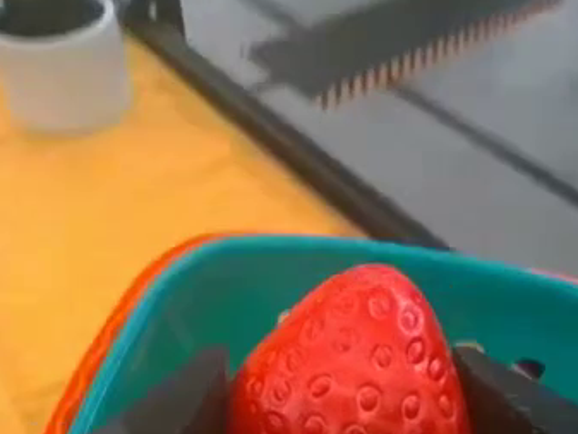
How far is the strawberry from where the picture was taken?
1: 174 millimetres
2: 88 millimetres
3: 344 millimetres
2
